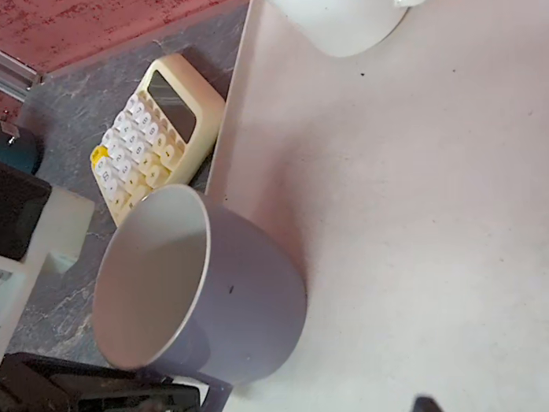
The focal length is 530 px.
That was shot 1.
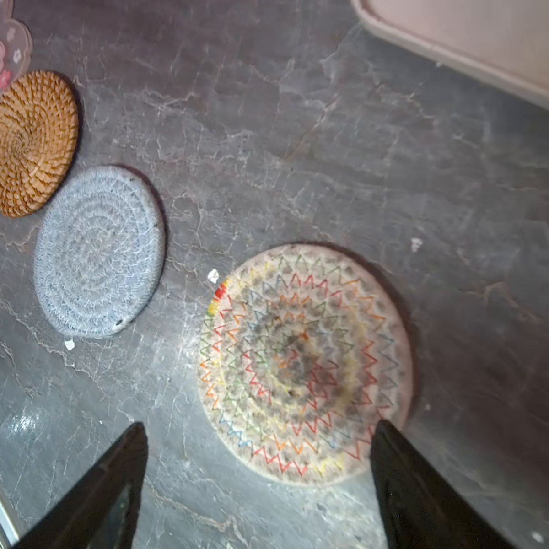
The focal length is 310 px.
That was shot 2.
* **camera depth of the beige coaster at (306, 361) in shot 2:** 14.8cm
